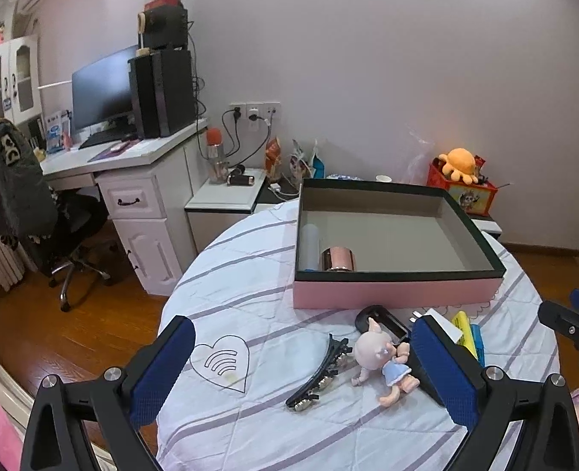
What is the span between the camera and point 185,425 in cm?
18.1

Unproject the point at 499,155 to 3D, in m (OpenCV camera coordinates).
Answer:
(1.159, -0.455, 1.067)

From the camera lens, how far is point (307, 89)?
3.502ft

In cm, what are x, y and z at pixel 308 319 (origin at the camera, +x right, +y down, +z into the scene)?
(2.1, 9.4, 28.6)

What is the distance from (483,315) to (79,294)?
5.806ft

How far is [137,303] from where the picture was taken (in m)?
1.145

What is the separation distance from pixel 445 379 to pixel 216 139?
1.177 metres

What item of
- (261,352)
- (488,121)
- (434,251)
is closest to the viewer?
(261,352)

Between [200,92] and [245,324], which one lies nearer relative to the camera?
[245,324]

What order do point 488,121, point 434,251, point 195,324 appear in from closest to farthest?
1. point 195,324
2. point 434,251
3. point 488,121

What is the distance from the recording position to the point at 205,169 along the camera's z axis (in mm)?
1231

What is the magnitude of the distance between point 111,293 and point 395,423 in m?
1.486

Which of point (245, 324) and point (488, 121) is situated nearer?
point (245, 324)

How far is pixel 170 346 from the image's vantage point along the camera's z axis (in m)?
0.086

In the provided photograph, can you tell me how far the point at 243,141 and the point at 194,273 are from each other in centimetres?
102.8

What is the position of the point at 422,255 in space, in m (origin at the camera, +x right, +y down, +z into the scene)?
(0.203, 0.030, 0.367)

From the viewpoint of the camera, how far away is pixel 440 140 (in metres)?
1.096

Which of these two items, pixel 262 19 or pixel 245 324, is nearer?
pixel 245 324

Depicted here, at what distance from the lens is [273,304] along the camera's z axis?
0.303 meters

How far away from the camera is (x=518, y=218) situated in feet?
4.108

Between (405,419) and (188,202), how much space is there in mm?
1096

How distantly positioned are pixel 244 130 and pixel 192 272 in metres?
1.019

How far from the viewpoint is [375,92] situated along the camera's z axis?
1.029 metres
